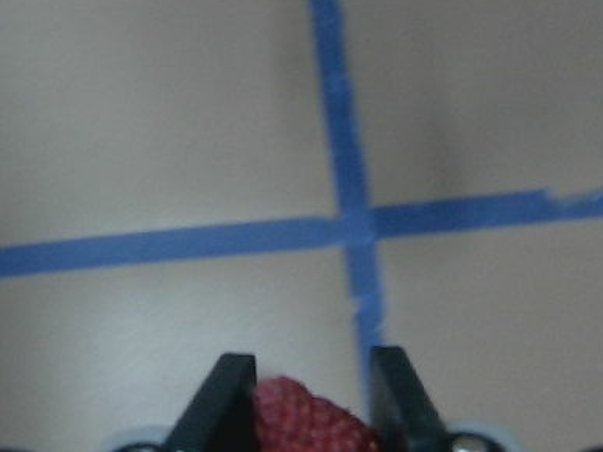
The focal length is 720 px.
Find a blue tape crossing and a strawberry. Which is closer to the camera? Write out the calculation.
Blue tape crossing: pixel (356, 220), depth ≈ 20.8 cm
Strawberry: pixel (304, 449), depth ≈ 12.7 cm
Compare the depths: 12.7 < 20.8
Answer: strawberry
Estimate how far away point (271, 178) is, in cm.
21.0
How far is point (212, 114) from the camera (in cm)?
21.0
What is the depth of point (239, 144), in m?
0.210
